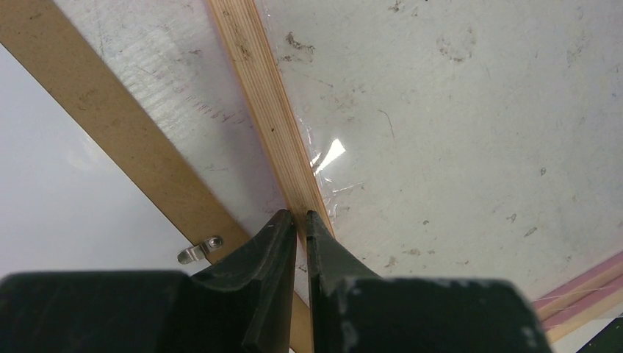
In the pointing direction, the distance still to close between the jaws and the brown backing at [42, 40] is 35mm.
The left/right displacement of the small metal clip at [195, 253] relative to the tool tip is 52mm left.
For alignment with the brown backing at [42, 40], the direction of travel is left.
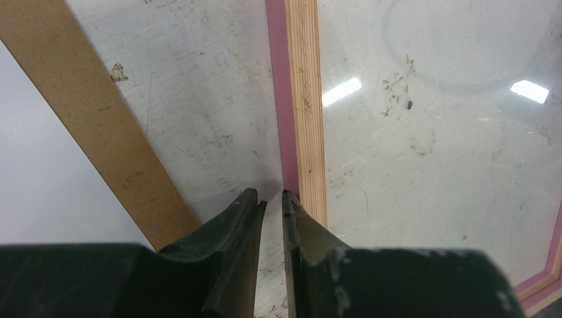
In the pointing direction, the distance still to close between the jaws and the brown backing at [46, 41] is 17mm.
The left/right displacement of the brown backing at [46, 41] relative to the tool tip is 80mm left.
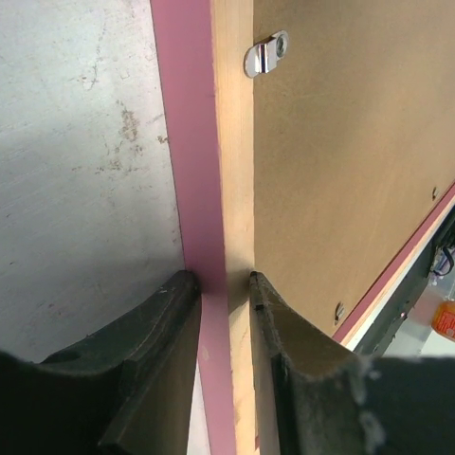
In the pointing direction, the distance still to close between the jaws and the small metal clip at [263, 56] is 22mm.
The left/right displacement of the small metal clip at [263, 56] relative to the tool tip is 12mm right.
